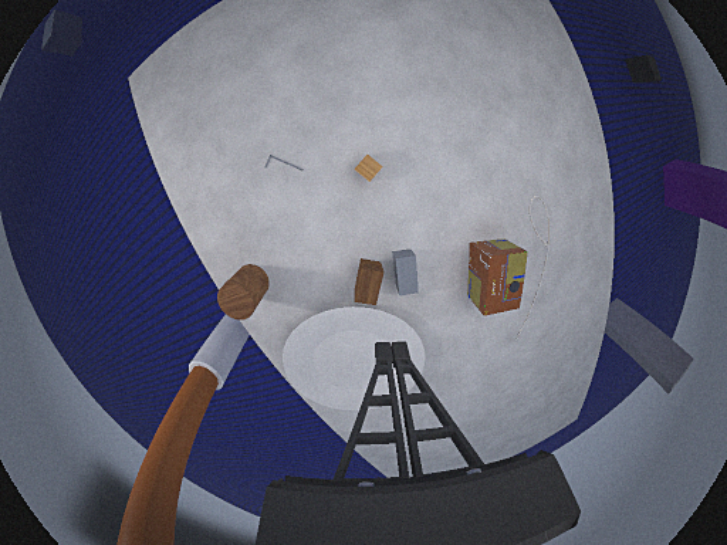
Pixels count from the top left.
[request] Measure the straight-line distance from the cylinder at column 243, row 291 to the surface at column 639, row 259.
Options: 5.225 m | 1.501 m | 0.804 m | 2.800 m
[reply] 2.800 m
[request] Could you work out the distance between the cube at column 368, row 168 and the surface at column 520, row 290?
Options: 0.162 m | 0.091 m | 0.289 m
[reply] 0.289 m
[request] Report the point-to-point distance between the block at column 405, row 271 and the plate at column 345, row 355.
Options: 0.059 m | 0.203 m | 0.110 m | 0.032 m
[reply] 0.203 m
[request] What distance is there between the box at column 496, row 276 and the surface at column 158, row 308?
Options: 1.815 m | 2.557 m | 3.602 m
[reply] 1.815 m
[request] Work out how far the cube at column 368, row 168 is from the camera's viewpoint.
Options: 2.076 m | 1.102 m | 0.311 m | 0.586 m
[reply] 0.311 m
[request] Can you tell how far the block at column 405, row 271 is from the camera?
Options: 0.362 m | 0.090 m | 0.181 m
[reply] 0.362 m
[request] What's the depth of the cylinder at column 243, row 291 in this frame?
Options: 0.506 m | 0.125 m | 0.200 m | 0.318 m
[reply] 0.318 m
